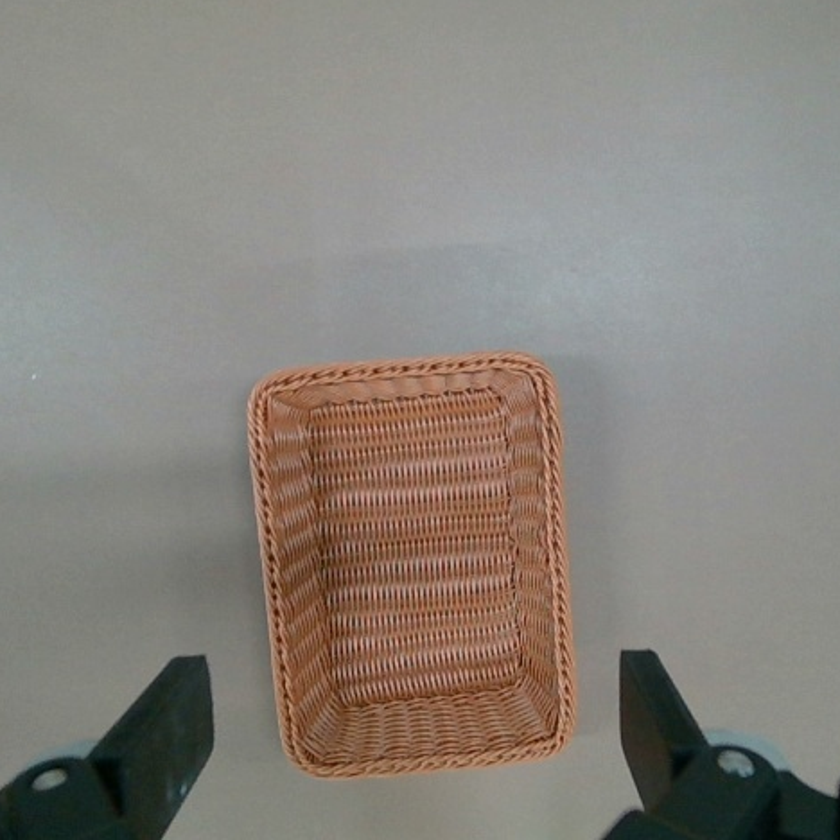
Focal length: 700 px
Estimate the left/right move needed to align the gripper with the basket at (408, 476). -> My estimate is 3.2 cm to the left.
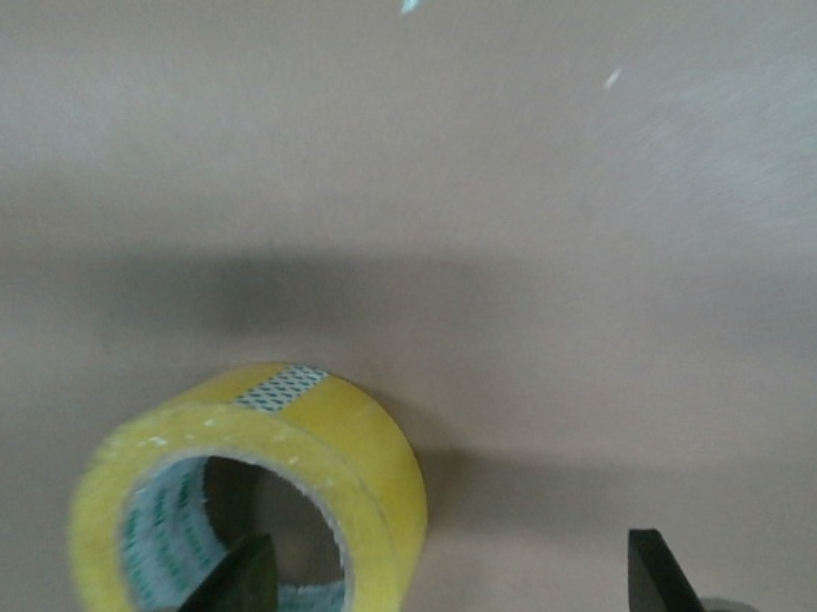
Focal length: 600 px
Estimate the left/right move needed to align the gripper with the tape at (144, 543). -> My estimate is 10.0 cm to the left.
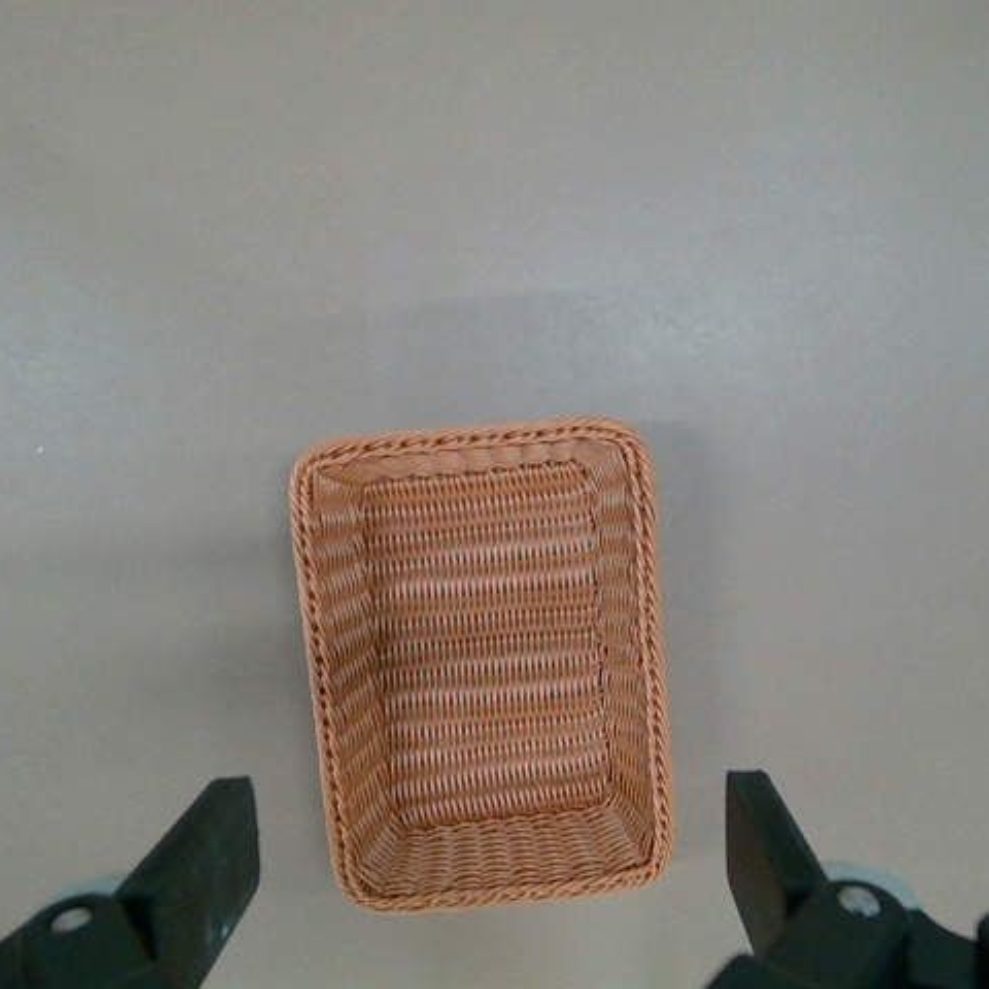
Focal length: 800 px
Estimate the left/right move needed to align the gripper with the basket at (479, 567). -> My estimate is 3.4 cm to the left.
